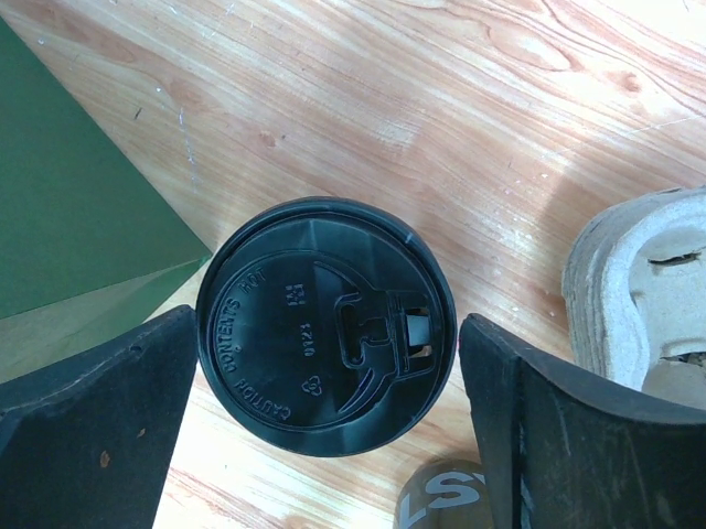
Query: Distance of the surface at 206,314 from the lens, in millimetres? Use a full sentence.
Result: Measured from the camera, the surface at 206,314 is 145mm away.
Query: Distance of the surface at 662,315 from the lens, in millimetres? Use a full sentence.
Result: Measured from the camera, the surface at 662,315 is 213mm away.
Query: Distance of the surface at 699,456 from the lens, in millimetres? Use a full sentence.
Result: Measured from the camera, the surface at 699,456 is 48mm away.
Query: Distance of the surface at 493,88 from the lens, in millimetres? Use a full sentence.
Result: Measured from the camera, the surface at 493,88 is 236mm away.
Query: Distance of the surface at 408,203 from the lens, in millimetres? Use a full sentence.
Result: Measured from the camera, the surface at 408,203 is 246mm away.
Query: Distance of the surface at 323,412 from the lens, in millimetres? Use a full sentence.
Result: Measured from the camera, the surface at 323,412 is 146mm away.
